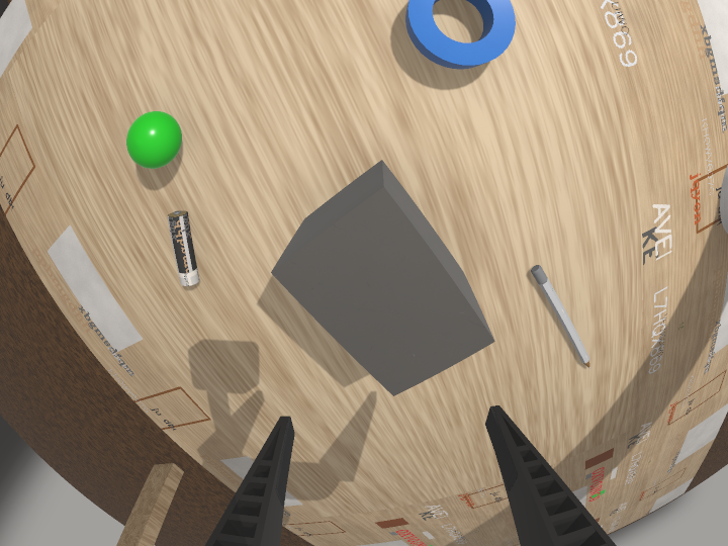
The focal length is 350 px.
(1) For this photo, is the ball @ [154, 140] or the surface at [655, 450] closer to the camera?
a) the ball @ [154, 140]
b) the surface at [655, 450]
Solution: a
(2) Which is nearer to the camera, would you say: the battery @ [183, 248] or the block @ [383, 283]?
a) the block
b) the battery
Solution: a
(3) From this vantage point, how far off is the pencil @ [560, 312]?
a) 47.7 inches
b) 27.2 inches
c) 15.5 inches
d) 8.9 inches
Solution: d
(4) How much distance separates the camera from the surface at [539, 214]?
a) 16.8 inches
b) 35.7 inches
c) 7.9 inches
d) 75.6 inches
Solution: c
